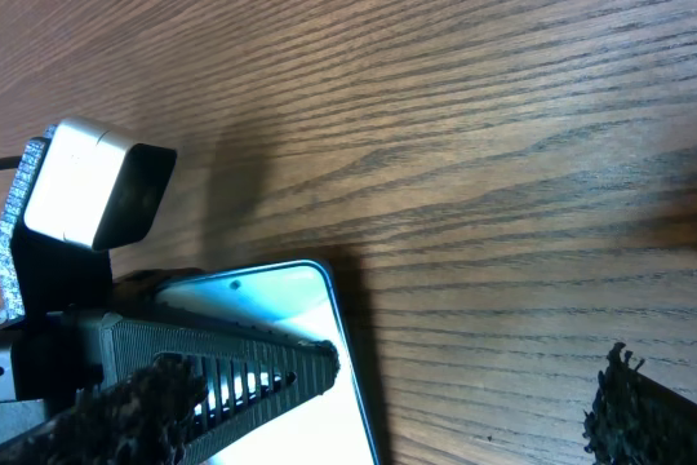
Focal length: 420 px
Centering the tool tip on the phone calls for a sideways translation of 5.2 cm left.
In the gripper's forward direction, the gap from the tips to the phone measures 8.0 cm.
